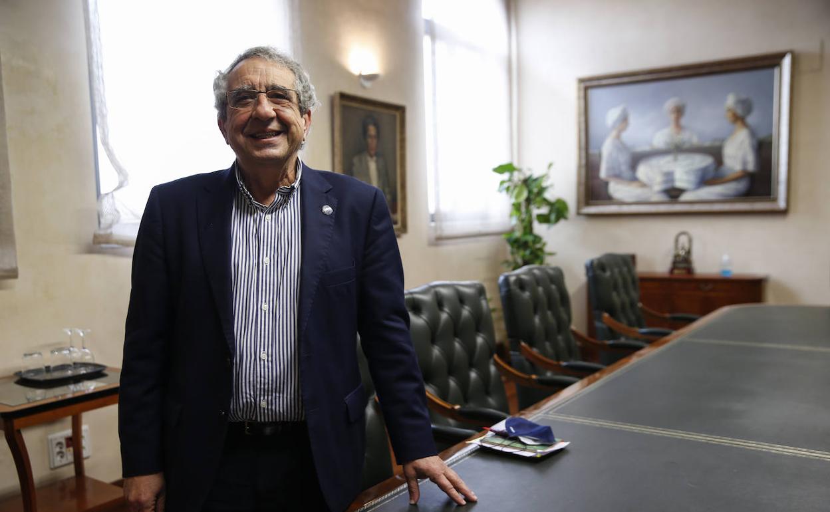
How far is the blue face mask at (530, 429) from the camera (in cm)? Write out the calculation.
Edges: (504, 424), (555, 439)
Real span ≈ 13.1 cm
Span in pixels = √((555 - 504)² + (439 - 424)²) = 53 px
Focal length ≈ 690 px
Distance from the camera = focal length · real span / span in pixels = 690 · 13.1 / 53 = 170.5 cm
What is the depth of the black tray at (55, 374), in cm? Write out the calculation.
Edges: (15, 382), (106, 367)
Real span ≈ 36.1 cm
Span in pixels = √((106 - 15)² + (382 - 367)²) = 92 px
Distance from the camera = focal length · real span / span in pixels = 690 · 36.1 / 92 = 270.8 cm
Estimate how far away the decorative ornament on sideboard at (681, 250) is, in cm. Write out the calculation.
Edges: (681, 230), (681, 275)
Real span ≈ 37.5 cm
Span in pixels = 275 - 230 = 45 px
Distance from the camera = focal length · real span / span in pixels = 690 · 37.5 / 45 = 575.0 cm
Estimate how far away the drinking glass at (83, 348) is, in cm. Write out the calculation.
Edges: (80, 328), (88, 371)
Real span ≈ 18.9 cm
Span in pixels = √((88 - 80)² + (371 - 328)²) = 44 px
Distance from the camera = focal length · real span / span in pixels = 690 · 18.9 / 44 = 296.4 cm
